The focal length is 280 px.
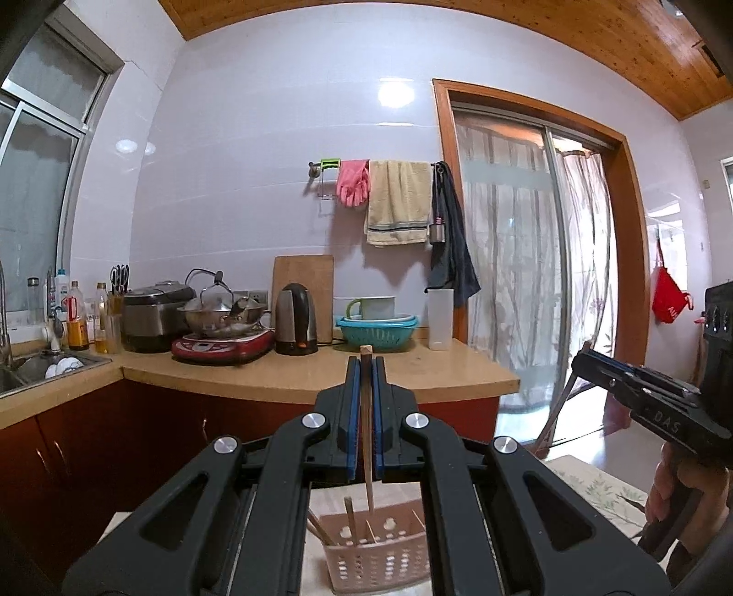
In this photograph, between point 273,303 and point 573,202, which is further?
point 573,202

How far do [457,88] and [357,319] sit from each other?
1.275m

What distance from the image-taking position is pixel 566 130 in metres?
1.277

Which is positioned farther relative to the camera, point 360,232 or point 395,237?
point 360,232

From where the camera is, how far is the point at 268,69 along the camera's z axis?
44.78 inches

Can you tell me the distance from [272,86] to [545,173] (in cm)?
165.8

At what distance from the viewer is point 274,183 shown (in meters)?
1.153

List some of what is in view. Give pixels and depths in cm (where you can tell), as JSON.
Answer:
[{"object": "pink perforated utensil basket", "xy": [376, 557]}, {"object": "kettle", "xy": [296, 326], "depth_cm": 88.4}, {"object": "floral cloth", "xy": [600, 491]}, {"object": "L-shaped wooden counter", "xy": [321, 381], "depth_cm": 65.2}, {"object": "wooden chopstick", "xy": [368, 440]}]

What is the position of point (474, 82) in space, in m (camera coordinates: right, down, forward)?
(0.595, -1.177, 1.143)

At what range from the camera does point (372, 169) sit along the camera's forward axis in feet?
3.470

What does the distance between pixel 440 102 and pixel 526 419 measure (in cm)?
181.0

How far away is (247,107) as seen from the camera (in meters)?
1.141

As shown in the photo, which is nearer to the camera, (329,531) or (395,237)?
(329,531)

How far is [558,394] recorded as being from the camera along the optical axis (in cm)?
129.9

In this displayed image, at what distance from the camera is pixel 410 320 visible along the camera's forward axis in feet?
3.065

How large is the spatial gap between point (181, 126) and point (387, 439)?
1.815 metres

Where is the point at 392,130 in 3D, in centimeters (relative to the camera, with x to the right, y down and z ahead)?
(12.0, -76.5, 114.7)

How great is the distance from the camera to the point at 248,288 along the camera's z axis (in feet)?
3.808
